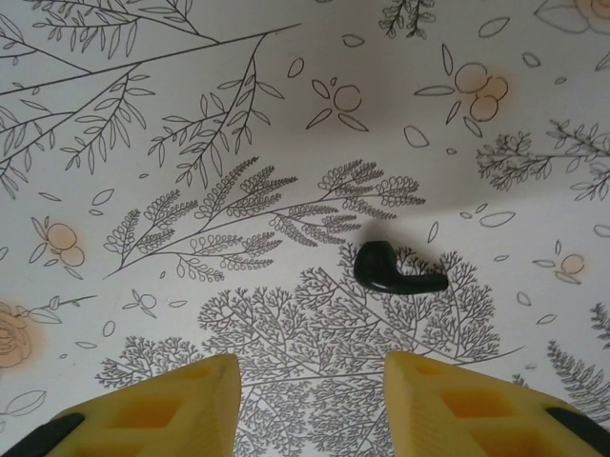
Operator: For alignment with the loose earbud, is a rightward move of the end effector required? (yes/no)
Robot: yes
